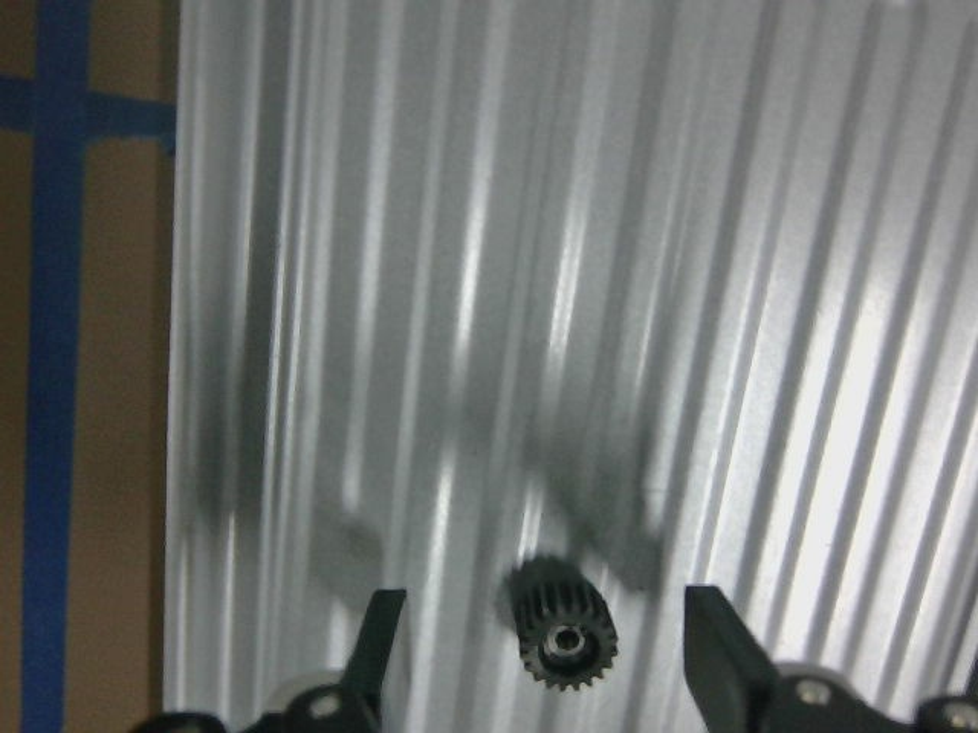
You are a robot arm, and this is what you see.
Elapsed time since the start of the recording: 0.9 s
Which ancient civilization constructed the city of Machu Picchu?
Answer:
The Inca civilization constructed Machu Picchu.
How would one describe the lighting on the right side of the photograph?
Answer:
Bright, with glare and reflections
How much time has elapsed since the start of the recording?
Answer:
The elapsed time is 0.9 s.
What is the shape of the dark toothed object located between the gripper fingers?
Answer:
Cylindrical, with a toothed rim
Compute the lateral displacement of the bearing gear located at [564, 642] from the center of the fingertips. Answer in metres. Return JSON. Use signs: + is right.
Answer:
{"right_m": 0.004}
Compute the up-down displacement of the bearing gear located at [564, 642] from the gripper's pointing axis in the gripper's own frame. Answer in metres. Return JSON. Count up as positive.
Answer:
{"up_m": -0.004}
Please give the horizontal and the vertical move that line up the jaws with the ribbed metal tray located at [459, 307]. Answer in metres. Return JSON. Positive means right and up.
Answer:
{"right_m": -0.019, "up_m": 0.071}
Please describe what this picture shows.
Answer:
A small black gear rests on a ribbed silver metallic surface between two dark gripper fingers, with a brown surface marked by blue tape at the left.
